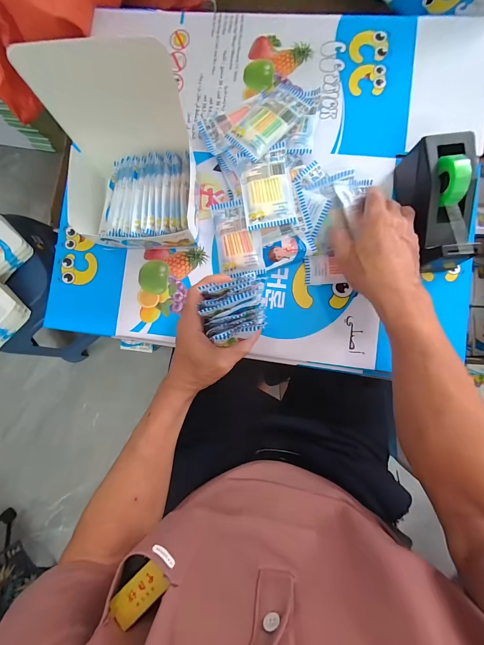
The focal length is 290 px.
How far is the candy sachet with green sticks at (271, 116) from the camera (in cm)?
37.8
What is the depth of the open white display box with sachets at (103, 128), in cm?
33.7
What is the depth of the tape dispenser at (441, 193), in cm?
34.7
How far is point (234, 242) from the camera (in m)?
0.39
